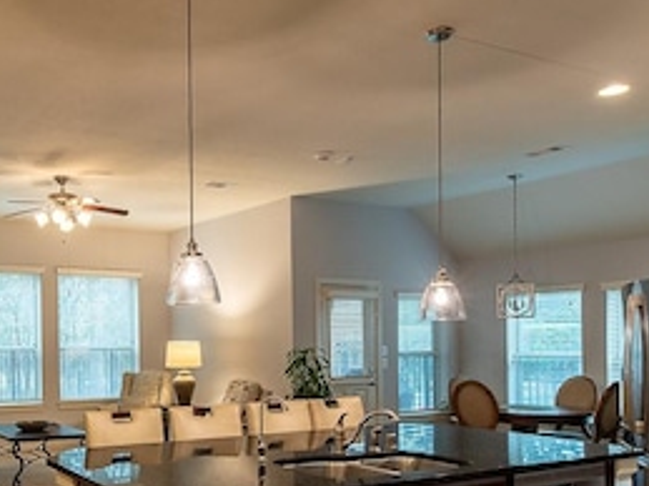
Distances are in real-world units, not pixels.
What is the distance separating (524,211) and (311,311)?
101 inches

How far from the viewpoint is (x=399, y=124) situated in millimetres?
5467

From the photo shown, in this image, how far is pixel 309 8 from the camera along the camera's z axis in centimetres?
348

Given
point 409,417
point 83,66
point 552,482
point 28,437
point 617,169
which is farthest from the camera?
point 409,417

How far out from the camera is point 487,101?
5.10 m

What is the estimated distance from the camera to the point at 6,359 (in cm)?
819

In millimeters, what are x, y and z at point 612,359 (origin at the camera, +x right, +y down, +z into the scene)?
(2913, 1277, 8473)

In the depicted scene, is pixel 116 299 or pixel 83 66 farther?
pixel 116 299

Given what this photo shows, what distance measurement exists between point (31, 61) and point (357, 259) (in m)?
5.34

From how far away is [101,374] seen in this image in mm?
8999

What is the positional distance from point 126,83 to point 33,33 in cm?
81

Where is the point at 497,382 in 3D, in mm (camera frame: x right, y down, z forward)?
(2011, 1741, 9484)

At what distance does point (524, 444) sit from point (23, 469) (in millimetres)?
5198

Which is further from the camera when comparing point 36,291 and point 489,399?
point 36,291

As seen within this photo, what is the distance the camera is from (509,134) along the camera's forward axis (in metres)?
5.97

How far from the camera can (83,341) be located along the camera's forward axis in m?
8.89

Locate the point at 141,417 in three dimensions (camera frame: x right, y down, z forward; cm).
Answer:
(-105, 100, 400)

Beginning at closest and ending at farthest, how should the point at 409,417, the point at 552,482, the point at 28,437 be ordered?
the point at 552,482
the point at 28,437
the point at 409,417

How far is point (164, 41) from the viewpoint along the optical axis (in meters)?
3.67

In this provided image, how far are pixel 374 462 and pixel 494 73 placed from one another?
2419 millimetres

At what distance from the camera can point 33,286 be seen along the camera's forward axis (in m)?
8.50

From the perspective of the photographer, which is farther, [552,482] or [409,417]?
[409,417]

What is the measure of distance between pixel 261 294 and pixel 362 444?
185 inches
